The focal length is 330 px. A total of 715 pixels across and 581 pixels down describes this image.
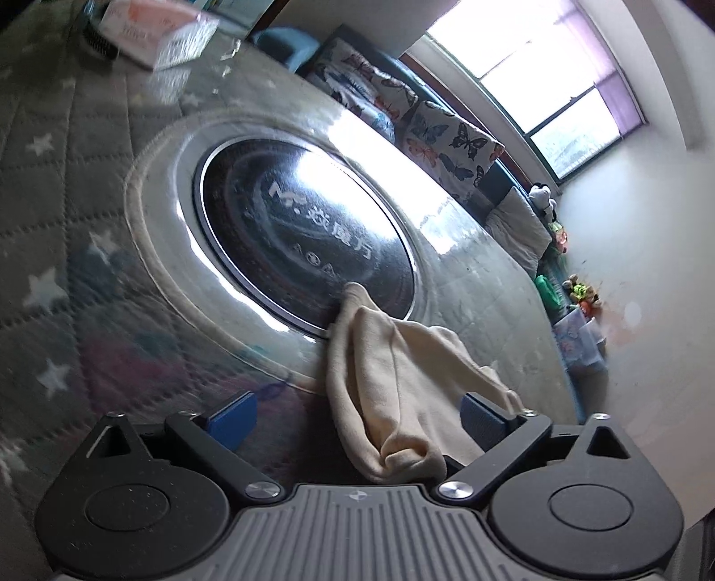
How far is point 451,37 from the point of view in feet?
6.208

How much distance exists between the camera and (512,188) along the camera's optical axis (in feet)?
6.672

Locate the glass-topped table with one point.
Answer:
(469, 276)

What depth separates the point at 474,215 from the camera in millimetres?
2058

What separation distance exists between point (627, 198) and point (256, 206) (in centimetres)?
315.2

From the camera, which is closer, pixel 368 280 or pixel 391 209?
pixel 368 280

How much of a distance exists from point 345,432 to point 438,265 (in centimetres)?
28.5

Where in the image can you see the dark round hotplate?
[304,237]

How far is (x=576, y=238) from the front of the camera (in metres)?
2.417

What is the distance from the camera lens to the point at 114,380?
118 mm

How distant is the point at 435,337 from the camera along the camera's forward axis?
261 millimetres

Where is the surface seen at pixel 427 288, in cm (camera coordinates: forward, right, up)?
(35.6, 7.3, 3.0)

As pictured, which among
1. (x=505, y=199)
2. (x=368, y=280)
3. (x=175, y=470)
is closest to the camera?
(x=175, y=470)

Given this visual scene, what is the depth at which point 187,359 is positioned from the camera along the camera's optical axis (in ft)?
0.490

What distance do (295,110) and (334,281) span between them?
274 millimetres

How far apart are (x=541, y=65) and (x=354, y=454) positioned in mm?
3232

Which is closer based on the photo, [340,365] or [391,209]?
[340,365]

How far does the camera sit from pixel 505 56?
1.937 meters

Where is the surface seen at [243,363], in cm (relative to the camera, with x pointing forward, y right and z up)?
(17.1, -6.3, -2.5)

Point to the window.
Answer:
(549,85)
